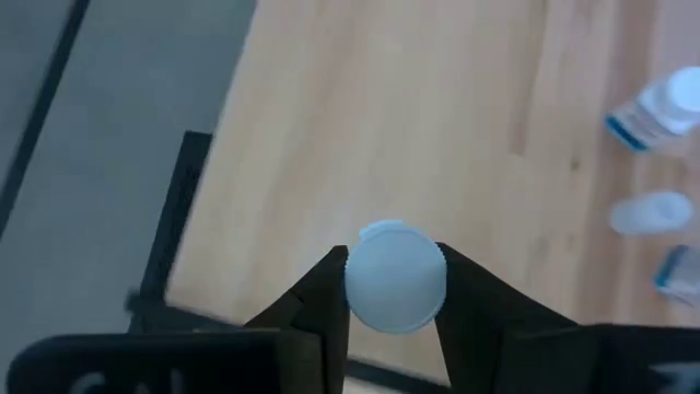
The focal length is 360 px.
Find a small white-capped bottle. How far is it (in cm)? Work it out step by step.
Location: (654, 119)
Edge pixels: (647, 85), (674, 139)
Size in pixels = √((674 − 647)² + (139 − 85)²) = 60 px
Real size ≈ 5.4 cm
Depth = focal length × real size / size in pixels = 360 × 5.4 / 60 = 32.4 cm
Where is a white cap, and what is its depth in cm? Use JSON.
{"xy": [397, 264], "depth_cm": 9.1}
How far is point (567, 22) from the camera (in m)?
0.387
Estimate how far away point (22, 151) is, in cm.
143.8
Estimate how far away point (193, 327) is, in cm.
19.4
